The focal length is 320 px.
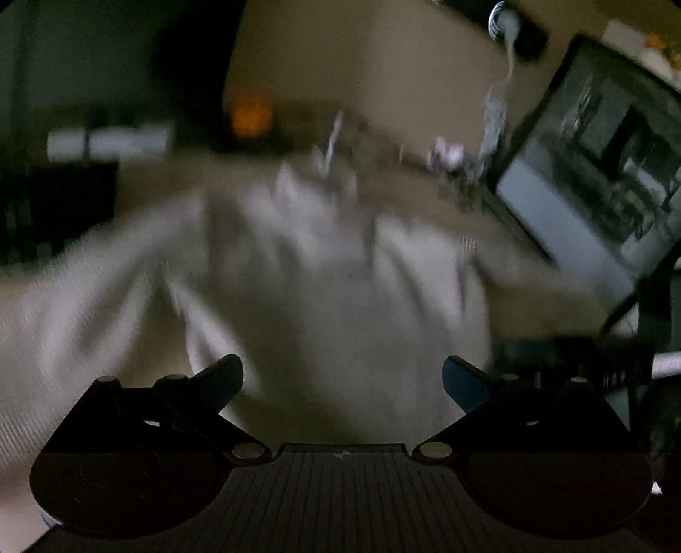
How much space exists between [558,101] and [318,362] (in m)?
0.580

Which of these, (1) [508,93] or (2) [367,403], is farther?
(1) [508,93]

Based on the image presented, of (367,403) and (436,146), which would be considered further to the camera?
(436,146)

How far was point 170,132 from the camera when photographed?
32.1 centimetres

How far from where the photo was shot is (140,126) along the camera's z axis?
0.296 m

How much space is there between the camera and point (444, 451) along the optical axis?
0.197 feet

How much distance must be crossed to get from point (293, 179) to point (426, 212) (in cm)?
21.6

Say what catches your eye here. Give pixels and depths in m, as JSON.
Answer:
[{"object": "dark monitor", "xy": [596, 161], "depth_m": 0.377}]

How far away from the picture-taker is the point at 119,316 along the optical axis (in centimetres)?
17.8

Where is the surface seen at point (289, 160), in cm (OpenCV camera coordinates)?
(-7.0, -16.2, 39.8)

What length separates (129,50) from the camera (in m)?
0.174

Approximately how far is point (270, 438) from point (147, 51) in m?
0.321

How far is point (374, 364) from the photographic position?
23.1 centimetres

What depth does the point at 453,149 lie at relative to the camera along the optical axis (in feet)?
1.721

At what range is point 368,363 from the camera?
9.08 inches

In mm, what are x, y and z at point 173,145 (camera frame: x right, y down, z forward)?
(-207, -170, 328)

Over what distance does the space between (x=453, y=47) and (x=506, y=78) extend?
141 millimetres

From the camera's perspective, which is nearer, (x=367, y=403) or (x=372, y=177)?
(x=367, y=403)
